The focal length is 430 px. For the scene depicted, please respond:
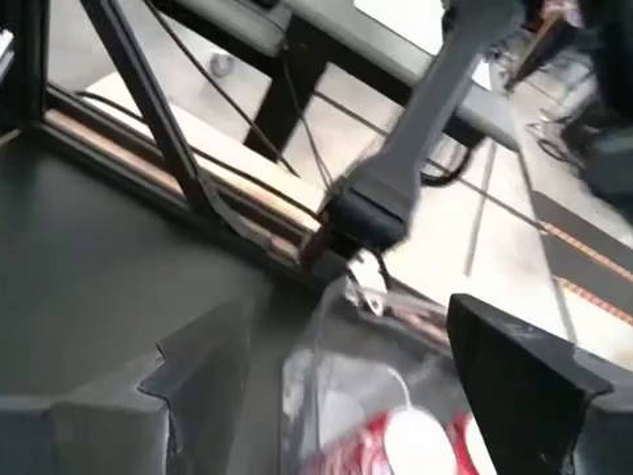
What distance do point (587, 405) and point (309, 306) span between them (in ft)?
1.389

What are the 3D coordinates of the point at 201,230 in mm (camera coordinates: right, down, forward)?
(-127, -8, 471)

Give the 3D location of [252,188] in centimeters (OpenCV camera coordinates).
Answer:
(-8.0, -6.2, 53.3)

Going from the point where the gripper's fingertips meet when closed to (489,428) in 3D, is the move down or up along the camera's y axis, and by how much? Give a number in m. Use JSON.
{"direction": "down", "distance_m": 0.019}

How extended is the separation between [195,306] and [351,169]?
7.90 inches

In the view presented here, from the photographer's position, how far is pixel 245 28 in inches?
27.51

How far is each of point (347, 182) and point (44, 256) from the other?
0.922ft

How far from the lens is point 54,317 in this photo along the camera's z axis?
34.6 cm

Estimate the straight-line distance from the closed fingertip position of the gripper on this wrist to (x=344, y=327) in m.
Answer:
0.378

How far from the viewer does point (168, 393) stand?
6.0 centimetres

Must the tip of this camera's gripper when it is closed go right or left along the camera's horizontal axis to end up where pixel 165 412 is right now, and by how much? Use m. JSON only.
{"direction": "left", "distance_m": 0.030}

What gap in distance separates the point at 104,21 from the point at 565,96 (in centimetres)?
519.5

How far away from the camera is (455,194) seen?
8.762ft

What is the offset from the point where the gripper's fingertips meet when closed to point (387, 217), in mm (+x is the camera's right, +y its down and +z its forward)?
(57, -38, 297)

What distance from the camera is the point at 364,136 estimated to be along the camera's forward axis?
8.469 ft

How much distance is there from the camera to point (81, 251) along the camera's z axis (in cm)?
39.2

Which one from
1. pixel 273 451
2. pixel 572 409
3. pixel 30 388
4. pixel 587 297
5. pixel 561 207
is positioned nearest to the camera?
pixel 572 409

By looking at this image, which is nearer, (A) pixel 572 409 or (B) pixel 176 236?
(A) pixel 572 409

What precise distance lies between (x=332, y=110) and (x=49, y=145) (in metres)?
2.318

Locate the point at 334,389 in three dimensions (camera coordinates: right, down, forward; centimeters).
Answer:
(1.8, 15.1, 42.2)

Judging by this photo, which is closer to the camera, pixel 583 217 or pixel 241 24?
pixel 241 24

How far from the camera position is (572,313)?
2.408 meters

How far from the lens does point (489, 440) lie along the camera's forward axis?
0.086m

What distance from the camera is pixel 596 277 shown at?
9.288 ft

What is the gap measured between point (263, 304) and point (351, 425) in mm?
148

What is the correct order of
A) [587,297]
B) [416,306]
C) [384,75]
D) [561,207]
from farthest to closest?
[561,207] > [587,297] > [384,75] > [416,306]

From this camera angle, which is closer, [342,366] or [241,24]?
[342,366]
